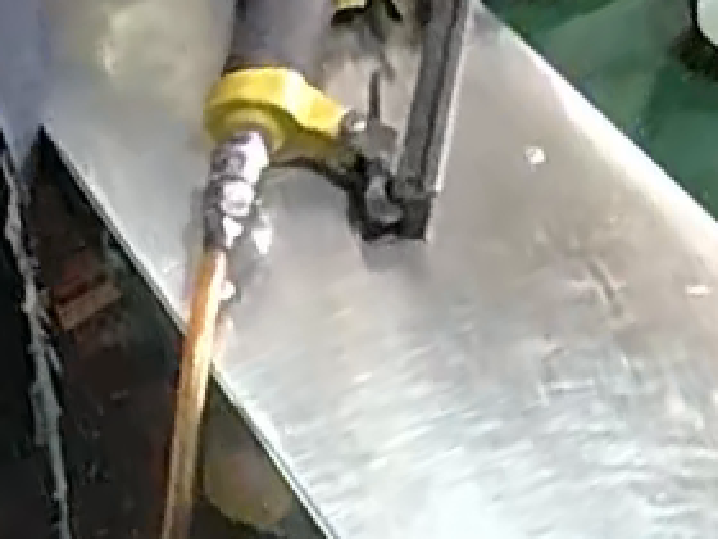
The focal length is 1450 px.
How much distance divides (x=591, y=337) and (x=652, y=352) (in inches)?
0.95

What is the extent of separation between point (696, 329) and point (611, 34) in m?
0.268

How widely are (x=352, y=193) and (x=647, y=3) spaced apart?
0.899ft

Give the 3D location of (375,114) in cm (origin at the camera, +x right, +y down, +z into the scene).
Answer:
(0.7, -6.7, 62.6)

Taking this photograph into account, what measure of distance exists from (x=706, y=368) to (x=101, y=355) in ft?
1.254

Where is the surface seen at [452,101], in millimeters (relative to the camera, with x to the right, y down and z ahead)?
(41, -74, 636)

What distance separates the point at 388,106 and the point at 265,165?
70 mm

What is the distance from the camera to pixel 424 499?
1.718 feet

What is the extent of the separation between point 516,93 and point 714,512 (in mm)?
230

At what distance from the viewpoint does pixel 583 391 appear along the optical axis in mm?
556

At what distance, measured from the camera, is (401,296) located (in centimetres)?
59.6

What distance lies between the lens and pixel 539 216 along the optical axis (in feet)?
2.028

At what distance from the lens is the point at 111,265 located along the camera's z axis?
0.751 meters

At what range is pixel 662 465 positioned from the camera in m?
0.534

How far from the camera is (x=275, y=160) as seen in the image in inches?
24.32

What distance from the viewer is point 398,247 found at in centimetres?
61.0

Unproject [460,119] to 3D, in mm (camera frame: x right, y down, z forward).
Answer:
(45, -67, 648)

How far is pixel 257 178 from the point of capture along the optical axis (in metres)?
0.591
